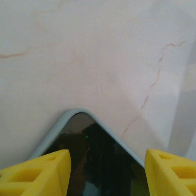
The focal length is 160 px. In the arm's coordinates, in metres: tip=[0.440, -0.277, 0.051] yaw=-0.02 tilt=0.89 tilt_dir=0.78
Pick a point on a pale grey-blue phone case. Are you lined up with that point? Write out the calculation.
Pale grey-blue phone case: at (74, 110)
Spot straight below the gripper: (84, 151)
Gap right in the image ≈ -0.007 m
Gap up in the image ≈ 0.029 m
Image right, in the arm's axes = (cos(yaw), sin(yaw)) = (cos(-0.02), sin(-0.02)) = (1.000, -0.020)
Image up, in the arm's axes = (-sin(yaw), cos(yaw)) = (0.020, 1.000)
Move = gap right × image right + gap up × image up = -0.007 × (1.000, -0.020) + 0.029 × (0.020, 1.000) = (-0.006, 0.029) m
Target = tip + move = (0.440, -0.277) + (-0.006, 0.029) = (0.434, -0.248) m
Length of the move = √((-0.006)² + 0.029²) = 0.030 m
Lined up (within 0.02 m)? 0.030 ≥ 0.02, so no
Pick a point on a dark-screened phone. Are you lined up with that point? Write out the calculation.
Dark-screened phone: at (96, 159)
Spot straight below the gripper: (84, 151)
Gap right in the image ≈ 0.010 m
Gap up in the image ≈ -0.007 m
Image right, in the arm's axes = (cos(yaw), sin(yaw)) = (cos(-0.02), sin(-0.02)) = (1.000, -0.020)
Image up, in the arm's axes = (-sin(yaw), cos(yaw)) = (0.020, 1.000)
Move = gap right × image right + gap up × image up = 0.010 × (1.000, -0.020) + (-0.007) × (0.020, 1.000) = (0.010, -0.007) m
Target = tip + move = (0.440, -0.277) + (0.010, -0.007) = (0.450, -0.284) m
Length of the move = √(0.010² + (-0.007)²) = 0.012 m
Lined up (within 0.02 m)? 0.012 < 0.02, so yes
